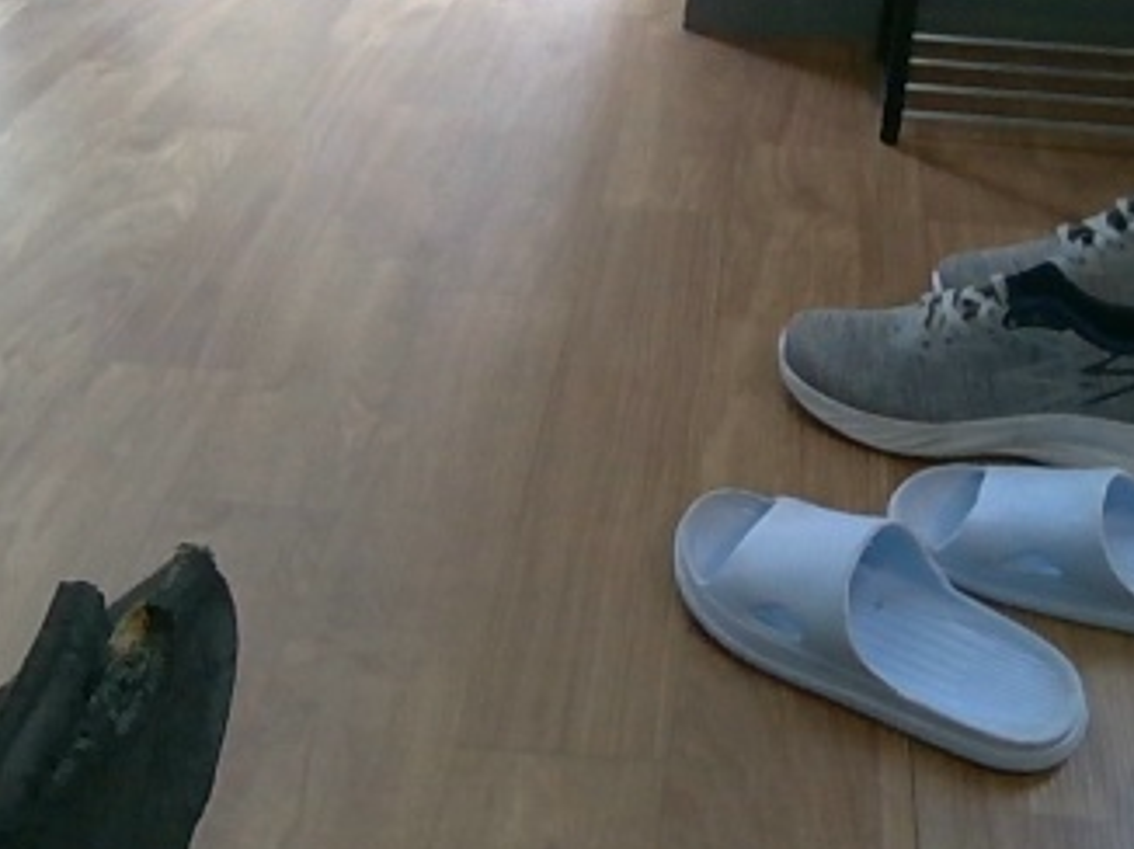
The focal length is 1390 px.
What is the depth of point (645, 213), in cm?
108.2
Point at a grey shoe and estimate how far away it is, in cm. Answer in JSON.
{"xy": [1003, 370], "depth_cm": 84.6}
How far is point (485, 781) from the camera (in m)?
0.655
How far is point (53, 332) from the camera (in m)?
0.951
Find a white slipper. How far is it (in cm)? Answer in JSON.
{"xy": [819, 596], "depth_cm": 69.8}
